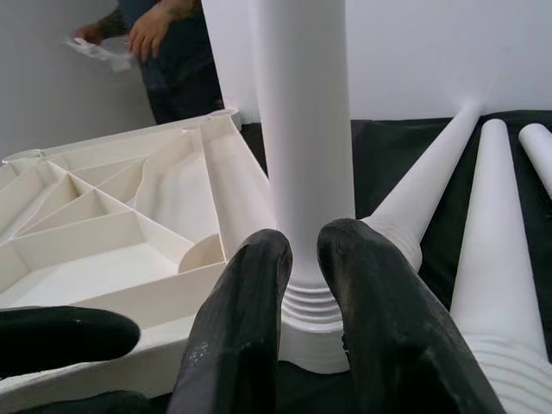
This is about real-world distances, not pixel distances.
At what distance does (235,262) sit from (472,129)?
1.577 feet

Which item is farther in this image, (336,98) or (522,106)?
(522,106)

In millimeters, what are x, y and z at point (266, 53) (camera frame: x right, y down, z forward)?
(-4, -55, 129)

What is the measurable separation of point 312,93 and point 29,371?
14.9 cm

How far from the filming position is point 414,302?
6.3 cm

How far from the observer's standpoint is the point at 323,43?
0.412ft

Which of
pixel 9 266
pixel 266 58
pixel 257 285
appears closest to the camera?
pixel 257 285

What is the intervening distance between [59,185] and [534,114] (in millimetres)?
607

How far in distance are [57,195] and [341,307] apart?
1.151ft

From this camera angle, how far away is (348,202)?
0.485 ft

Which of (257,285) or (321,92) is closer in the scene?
(257,285)

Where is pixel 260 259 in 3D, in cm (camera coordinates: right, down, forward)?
(-0.3, 1.3, 7.8)

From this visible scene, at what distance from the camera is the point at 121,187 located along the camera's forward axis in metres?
0.374

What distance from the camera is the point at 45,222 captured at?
11.11 inches

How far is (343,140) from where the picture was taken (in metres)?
0.141

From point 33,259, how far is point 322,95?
259mm

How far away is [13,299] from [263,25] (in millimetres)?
248

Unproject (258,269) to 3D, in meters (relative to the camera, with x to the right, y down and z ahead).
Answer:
(-0.004, 0.014, 0.074)

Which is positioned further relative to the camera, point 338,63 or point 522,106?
point 522,106

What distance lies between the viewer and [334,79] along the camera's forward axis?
0.132m

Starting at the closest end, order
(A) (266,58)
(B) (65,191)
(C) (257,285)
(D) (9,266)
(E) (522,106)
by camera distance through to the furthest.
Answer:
(C) (257,285) → (A) (266,58) → (D) (9,266) → (B) (65,191) → (E) (522,106)

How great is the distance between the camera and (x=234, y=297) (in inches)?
2.64

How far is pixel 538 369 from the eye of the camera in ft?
0.379
